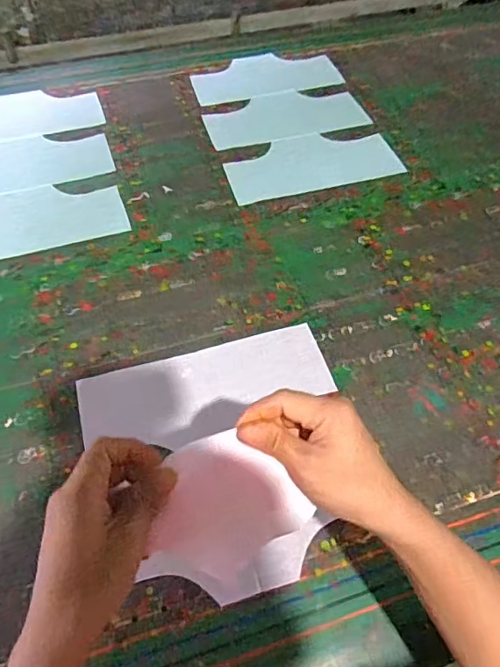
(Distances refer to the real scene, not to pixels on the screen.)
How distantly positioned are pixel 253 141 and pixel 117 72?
1.220 ft

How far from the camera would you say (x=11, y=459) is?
1.980ft

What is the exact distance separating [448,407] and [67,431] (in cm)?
47.3

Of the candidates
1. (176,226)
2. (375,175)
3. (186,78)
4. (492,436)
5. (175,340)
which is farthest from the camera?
(186,78)

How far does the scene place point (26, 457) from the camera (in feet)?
1.97

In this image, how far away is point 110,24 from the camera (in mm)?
1628

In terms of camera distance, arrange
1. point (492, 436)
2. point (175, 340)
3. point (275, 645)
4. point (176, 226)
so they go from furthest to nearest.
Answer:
point (176, 226)
point (175, 340)
point (492, 436)
point (275, 645)

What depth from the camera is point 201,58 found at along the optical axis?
1150 millimetres

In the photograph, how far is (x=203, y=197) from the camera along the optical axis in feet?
2.85

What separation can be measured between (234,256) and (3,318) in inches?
13.47

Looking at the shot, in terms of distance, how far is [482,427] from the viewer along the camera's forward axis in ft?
2.06

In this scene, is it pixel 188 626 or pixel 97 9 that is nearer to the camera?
pixel 188 626

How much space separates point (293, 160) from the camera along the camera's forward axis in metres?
0.94

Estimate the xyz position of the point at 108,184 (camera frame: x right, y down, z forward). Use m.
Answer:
(-0.246, -0.259, 0.896)

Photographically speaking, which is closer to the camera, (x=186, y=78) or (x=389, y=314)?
(x=389, y=314)

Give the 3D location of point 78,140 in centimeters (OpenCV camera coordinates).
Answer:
(-32.0, -35.9, 96.0)

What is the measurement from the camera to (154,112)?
3.327 ft

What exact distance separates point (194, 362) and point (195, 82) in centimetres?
68.0

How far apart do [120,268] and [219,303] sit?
0.17 meters

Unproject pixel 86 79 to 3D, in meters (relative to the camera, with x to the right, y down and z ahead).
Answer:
(-0.341, -0.529, 1.073)

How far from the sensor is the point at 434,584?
35.8 centimetres

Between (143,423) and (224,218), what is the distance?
0.38 meters

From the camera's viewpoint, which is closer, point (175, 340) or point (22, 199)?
point (175, 340)
